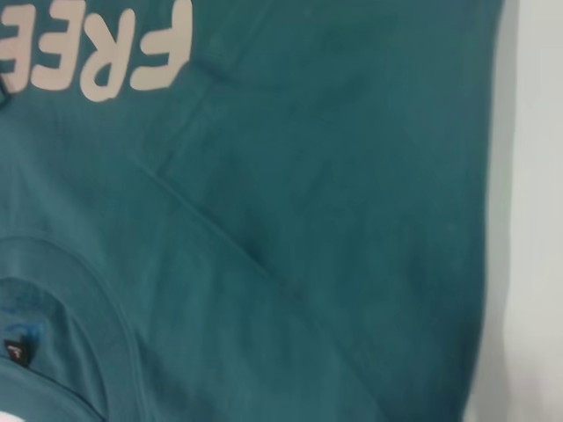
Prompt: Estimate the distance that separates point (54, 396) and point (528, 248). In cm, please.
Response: About 26.1 cm apart.

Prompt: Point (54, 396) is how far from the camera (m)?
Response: 0.304 m, roughly.

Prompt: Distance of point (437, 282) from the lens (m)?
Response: Somewhere near 0.222 m.

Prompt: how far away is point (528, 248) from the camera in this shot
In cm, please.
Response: Somewhere near 21.0 cm.

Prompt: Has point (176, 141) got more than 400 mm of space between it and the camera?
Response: no

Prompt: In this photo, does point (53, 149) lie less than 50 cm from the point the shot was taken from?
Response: yes

